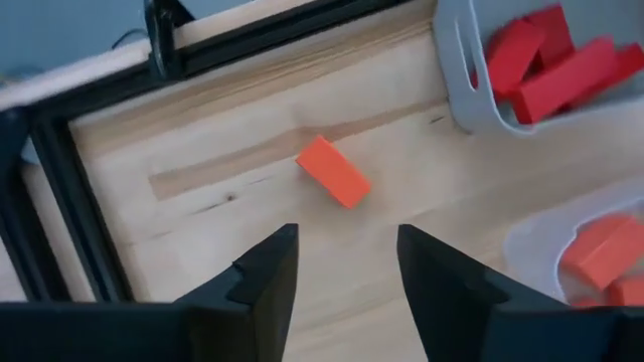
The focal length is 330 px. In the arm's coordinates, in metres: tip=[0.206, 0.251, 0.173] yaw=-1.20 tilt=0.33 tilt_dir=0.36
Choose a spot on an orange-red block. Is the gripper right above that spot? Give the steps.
Orange-red block: pixel (320, 160)
Going straight down, the gripper lands at: (336, 204)
Gap right in the image ≈ -0.013 m
Gap up in the image ≈ 0.036 m
Image right, in the arm's axes = (cos(yaw), sin(yaw)) = (cos(-1.20), sin(-1.20)) = (0.362, -0.932)
Image up, in the arm's axes = (-sin(yaw), cos(yaw)) = (0.932, 0.362)
Move = gap right * image right + gap up * image up = -0.013 * (0.362, -0.932) + 0.036 * (0.932, 0.362) = (0.029, 0.025) m
New position = tip + move = (0.206, 0.251) + (0.029, 0.025) = (0.235, 0.276) m
Length of the move = sqrt(0.029^2 + 0.025^2) = 0.038 m
Lined up (within 0.02 m)? 0.038 >= 0.02, so no
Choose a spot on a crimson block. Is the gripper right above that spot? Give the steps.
Crimson block: pixel (550, 89)
Going straight down, the gripper lands at: (336, 204)
Gap right in the image ≈ 0.170 m
Gap up in the image ≈ 0.092 m
Image right, in the arm's axes = (cos(yaw), sin(yaw)) = (cos(-1.20), sin(-1.20)) = (0.362, -0.932)
Image up, in the arm's axes = (-sin(yaw), cos(yaw)) = (0.932, 0.362)
Move = gap right * image right + gap up * image up = 0.170 * (0.362, -0.932) + 0.092 * (0.932, 0.362) = (0.147, -0.125) m
New position = tip + move = (0.206, 0.251) + (0.147, -0.125) = (0.353, 0.126) m
Length of the move = sqrt(0.147^2 + (-0.125)^2) = 0.193 m
Lined up (within 0.02 m)? 0.193 >= 0.02, so no
